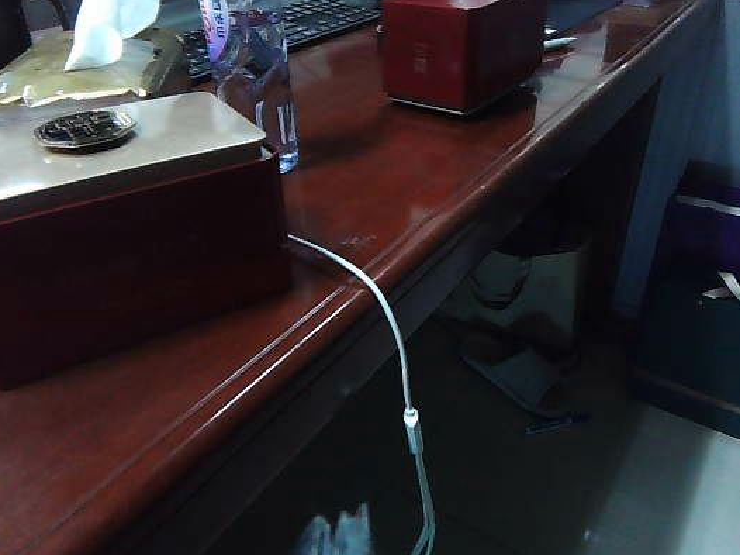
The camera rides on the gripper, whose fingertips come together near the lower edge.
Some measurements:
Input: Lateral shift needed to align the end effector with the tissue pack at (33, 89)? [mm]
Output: left by 206
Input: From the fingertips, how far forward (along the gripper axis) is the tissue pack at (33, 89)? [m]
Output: 0.318
